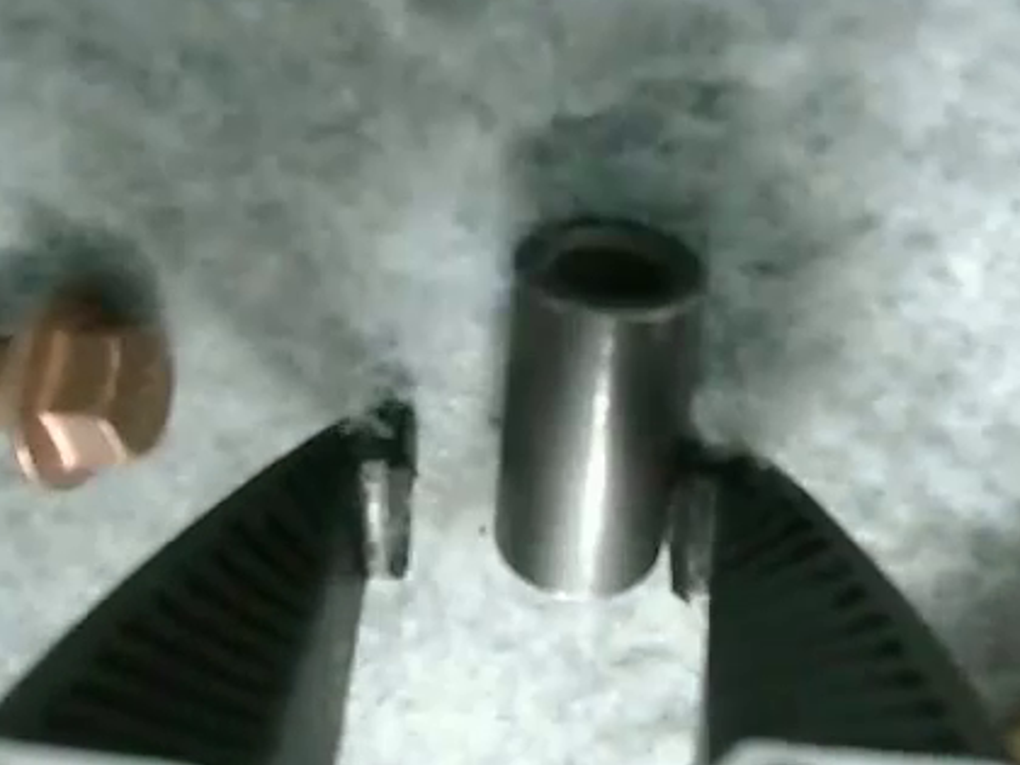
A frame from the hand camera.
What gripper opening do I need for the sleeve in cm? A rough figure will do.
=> 2 cm
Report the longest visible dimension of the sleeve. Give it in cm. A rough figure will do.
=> 4 cm
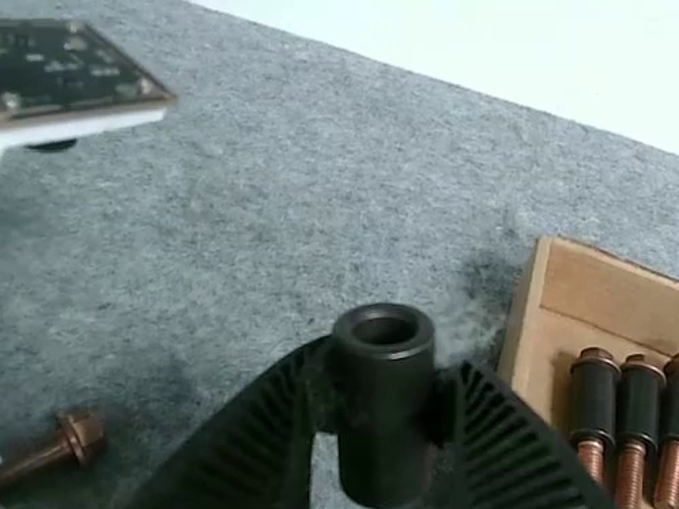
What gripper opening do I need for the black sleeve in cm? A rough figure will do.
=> 2 cm
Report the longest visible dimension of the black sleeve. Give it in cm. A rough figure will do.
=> 4 cm
